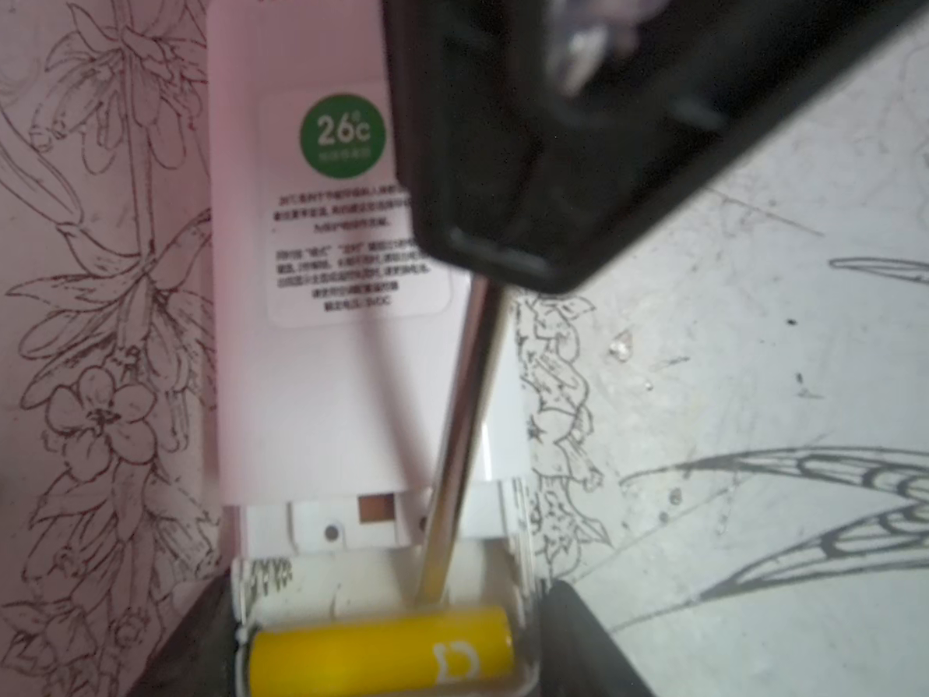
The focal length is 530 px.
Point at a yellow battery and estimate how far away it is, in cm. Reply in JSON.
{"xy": [446, 647], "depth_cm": 8.5}
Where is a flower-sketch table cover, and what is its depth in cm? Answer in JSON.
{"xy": [846, 400], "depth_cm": 10.4}
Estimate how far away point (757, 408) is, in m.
0.104
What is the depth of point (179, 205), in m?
0.114
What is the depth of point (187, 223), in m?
0.113
